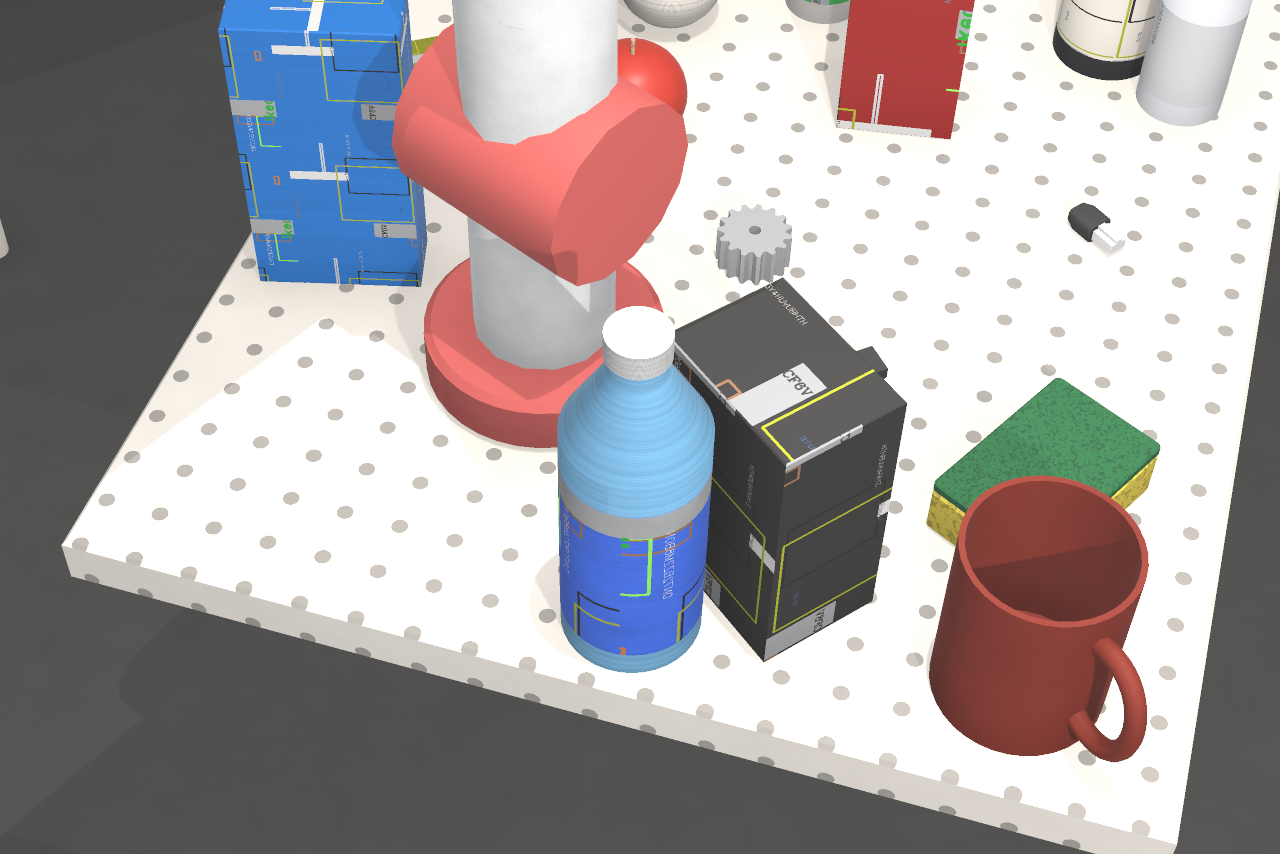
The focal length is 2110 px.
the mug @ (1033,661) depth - 36.2 in
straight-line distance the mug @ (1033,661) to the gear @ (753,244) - 13.1 in
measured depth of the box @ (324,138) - 42.6 in
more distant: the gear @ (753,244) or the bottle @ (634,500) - The gear
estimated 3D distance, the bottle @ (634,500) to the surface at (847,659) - 6.6 in
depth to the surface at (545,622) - 40.2 in
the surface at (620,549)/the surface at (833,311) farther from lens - The surface at (833,311)
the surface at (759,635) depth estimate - 39.3 in
